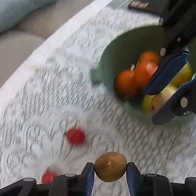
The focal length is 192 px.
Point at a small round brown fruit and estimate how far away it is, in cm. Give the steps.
Pixel: (110, 167)
Edge pixels: (109, 151), (112, 182)
Apparent size = sqrt((112 - 109)^2 + (182 - 151)^2) = 31 px
Actual size: about 2.5 cm
Depth = focal length * actual size / apparent size = 192 * 2.5 / 31 = 15.5 cm
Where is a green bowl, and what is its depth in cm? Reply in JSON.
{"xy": [111, 58], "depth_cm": 30.5}
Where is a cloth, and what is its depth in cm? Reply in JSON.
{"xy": [77, 177], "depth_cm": 12.0}
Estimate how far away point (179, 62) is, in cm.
14.1
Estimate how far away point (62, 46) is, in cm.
45.0
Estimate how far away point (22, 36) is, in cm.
55.1
